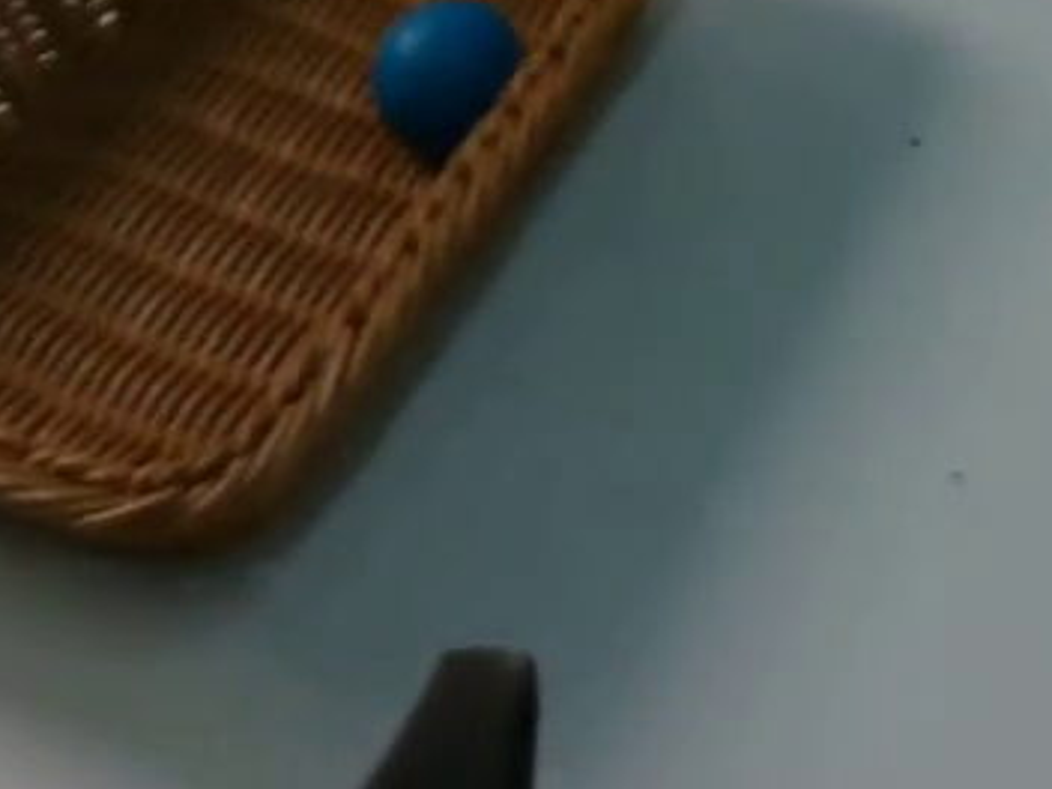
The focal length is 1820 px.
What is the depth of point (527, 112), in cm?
46.7
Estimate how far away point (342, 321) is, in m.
0.42
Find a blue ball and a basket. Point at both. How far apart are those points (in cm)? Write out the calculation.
Blue ball: at (452, 49), depth ≈ 50.4 cm
Basket: at (61, 213), depth ≈ 52.4 cm
Difference in the image plane ≈ 12.2 cm
Depth difference = 52.4 - 50.4 = 2.0 cm
Straight-line distance = √(difference in the image plane² + depth difference²) = √(12.2² + 2.0²) = 12.4 cm
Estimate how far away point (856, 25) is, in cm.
58.0
